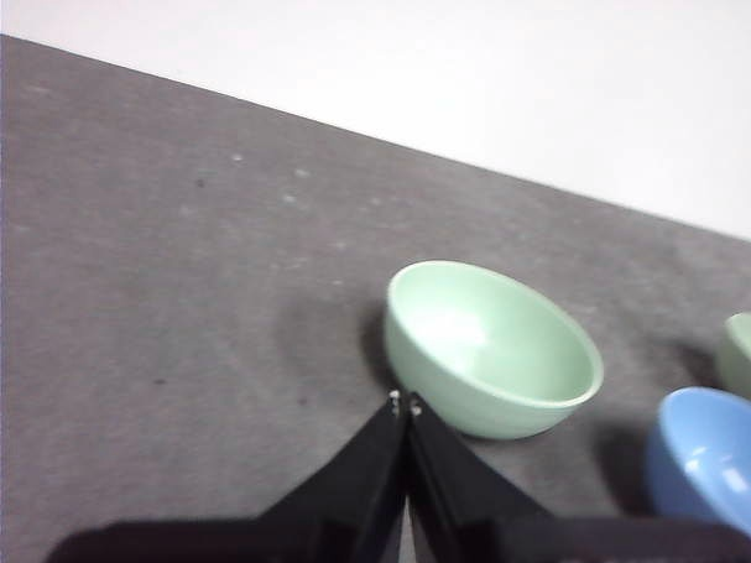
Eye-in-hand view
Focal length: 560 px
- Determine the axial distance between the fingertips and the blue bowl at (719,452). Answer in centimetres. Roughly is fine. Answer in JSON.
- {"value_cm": 20}
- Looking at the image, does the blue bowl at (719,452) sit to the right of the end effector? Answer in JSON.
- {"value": true}
